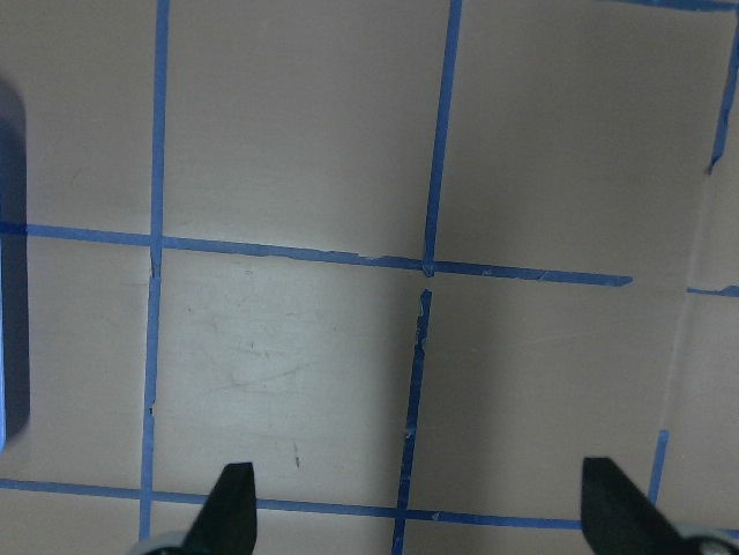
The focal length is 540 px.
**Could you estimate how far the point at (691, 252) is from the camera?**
I'd estimate 483 millimetres.

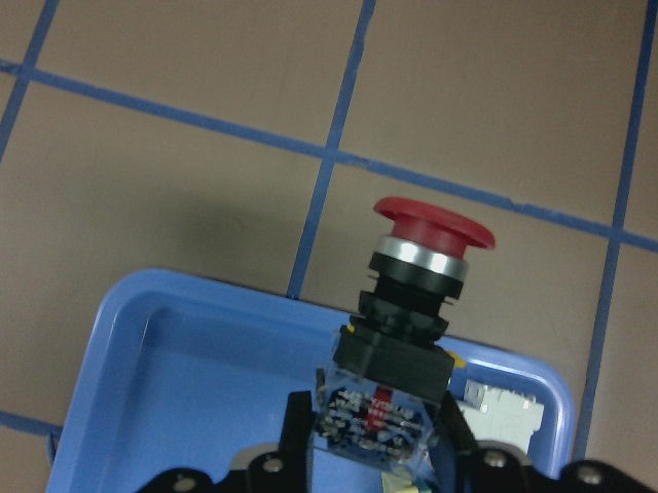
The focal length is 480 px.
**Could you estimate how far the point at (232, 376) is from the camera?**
I'd estimate 342 millimetres.

